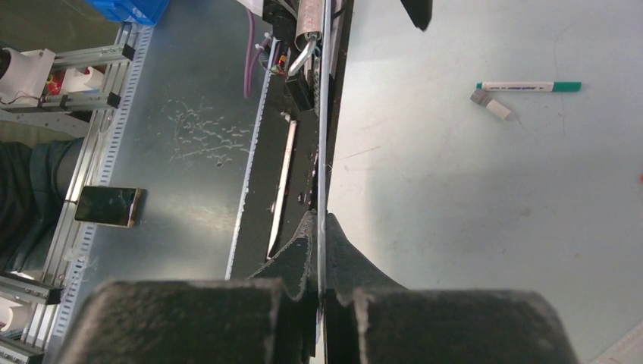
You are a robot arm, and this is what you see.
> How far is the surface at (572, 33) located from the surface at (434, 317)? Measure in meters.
0.568 meters
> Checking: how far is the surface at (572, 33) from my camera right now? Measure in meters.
0.442 meters
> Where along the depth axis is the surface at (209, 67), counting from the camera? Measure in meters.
0.661 meters
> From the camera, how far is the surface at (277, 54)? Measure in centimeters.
60.7 centimeters
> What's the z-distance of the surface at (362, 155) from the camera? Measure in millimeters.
505 millimeters
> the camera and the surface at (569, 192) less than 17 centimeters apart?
No
